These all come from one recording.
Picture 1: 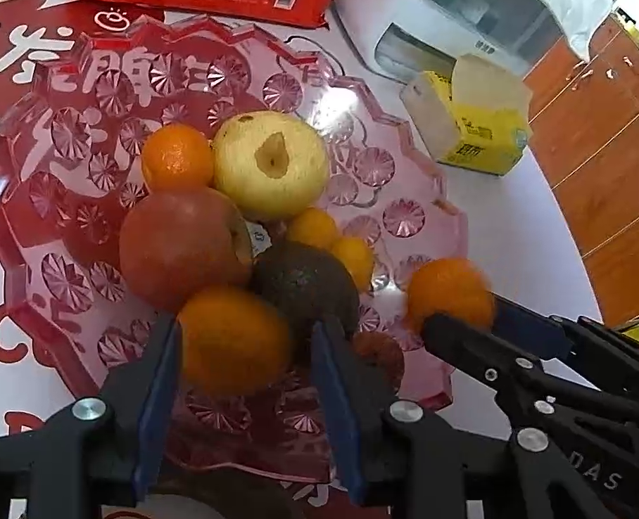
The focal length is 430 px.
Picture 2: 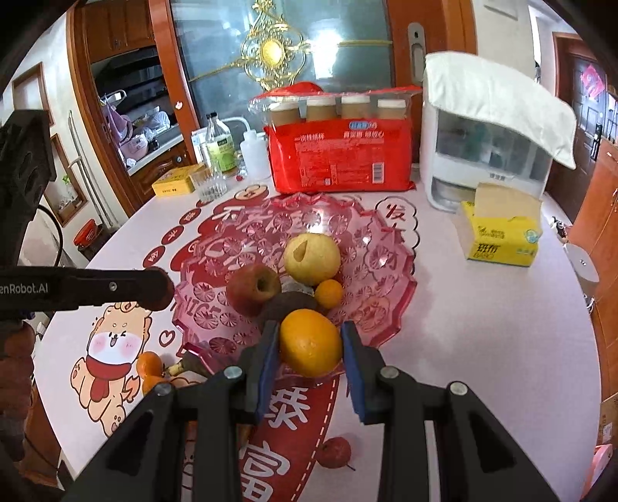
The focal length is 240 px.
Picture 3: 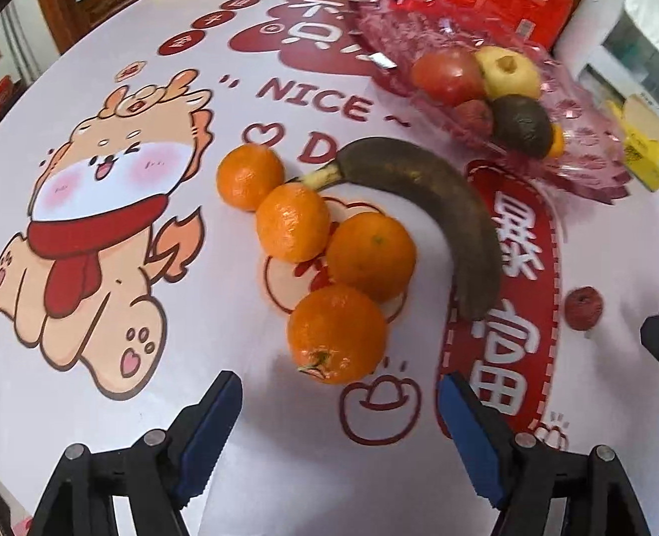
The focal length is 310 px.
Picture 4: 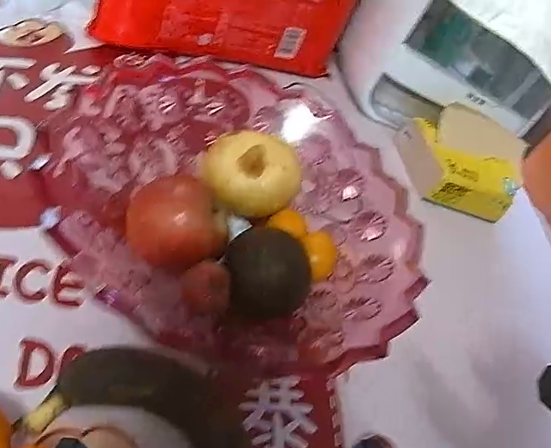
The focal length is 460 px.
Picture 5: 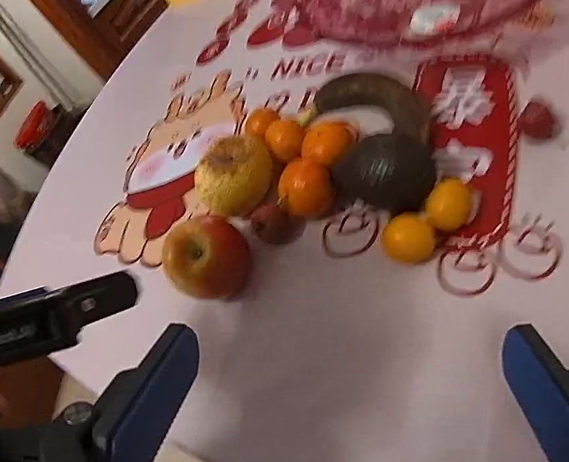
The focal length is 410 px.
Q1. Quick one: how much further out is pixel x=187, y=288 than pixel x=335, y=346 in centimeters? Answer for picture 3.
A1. Pixel x=187, y=288 is 3.9 cm farther back.

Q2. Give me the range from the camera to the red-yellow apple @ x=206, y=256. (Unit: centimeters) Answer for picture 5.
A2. The camera is 29.7 cm from the red-yellow apple @ x=206, y=256.

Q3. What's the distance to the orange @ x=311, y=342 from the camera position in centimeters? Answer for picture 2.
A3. About 10.3 cm from the camera.

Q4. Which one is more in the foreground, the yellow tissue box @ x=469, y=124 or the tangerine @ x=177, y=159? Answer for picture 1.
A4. That's the tangerine.

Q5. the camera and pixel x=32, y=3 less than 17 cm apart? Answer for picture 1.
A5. No.

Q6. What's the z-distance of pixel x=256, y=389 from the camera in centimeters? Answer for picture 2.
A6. Maybe 7.2 cm.

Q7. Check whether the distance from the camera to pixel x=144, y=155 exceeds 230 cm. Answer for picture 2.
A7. No.

